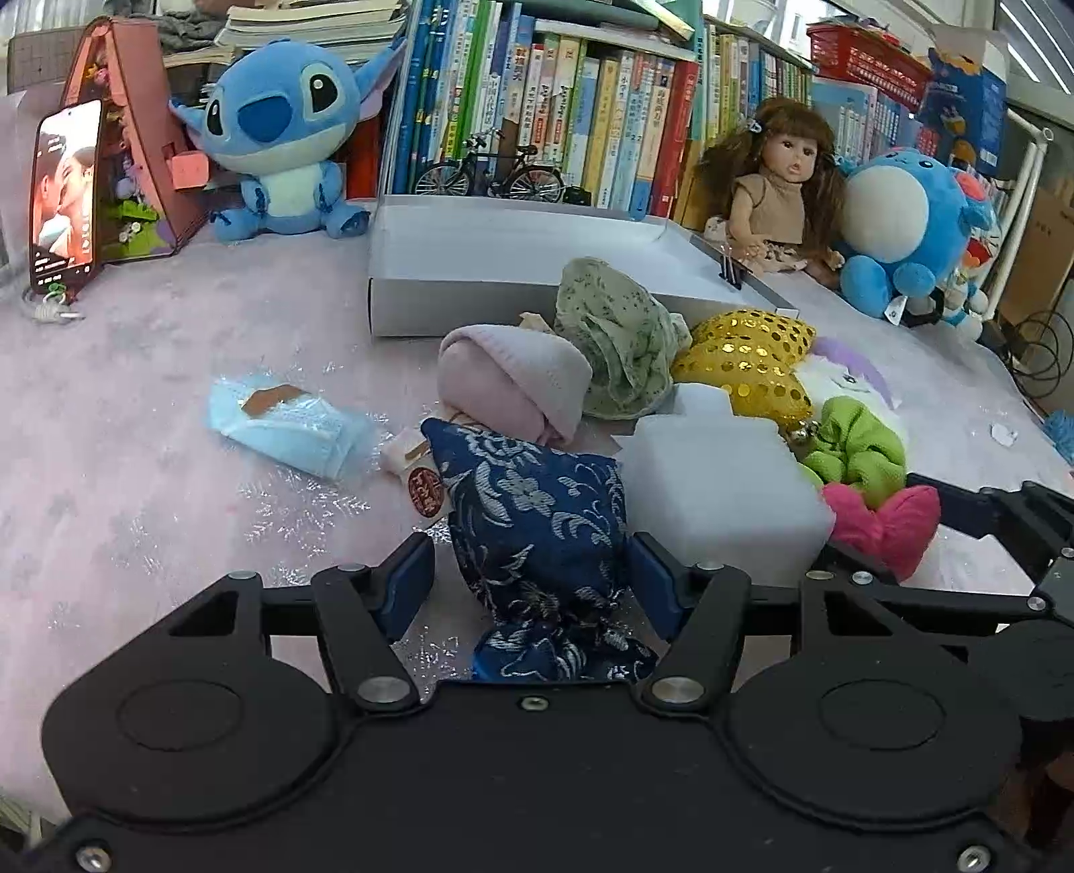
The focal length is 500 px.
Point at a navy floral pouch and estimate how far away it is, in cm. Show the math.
Location: (538, 524)
Opposite edges: (458, 564), (626, 532)
Apparent size = sqrt((626 - 458)**2 + (564 - 532)**2) = 171 px
True size ~ 4.9 cm
Depth = focal length * true size / apparent size = 500 * 4.9 / 171 = 14.3 cm
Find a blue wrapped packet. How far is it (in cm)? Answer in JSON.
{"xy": [289, 420], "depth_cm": 19.0}
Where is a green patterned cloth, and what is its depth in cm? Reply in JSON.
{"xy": [618, 336], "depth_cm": 22.5}
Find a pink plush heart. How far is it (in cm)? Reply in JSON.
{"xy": [883, 521], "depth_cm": 15.9}
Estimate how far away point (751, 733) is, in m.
0.048
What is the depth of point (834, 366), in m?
0.258
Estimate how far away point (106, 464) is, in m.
0.162
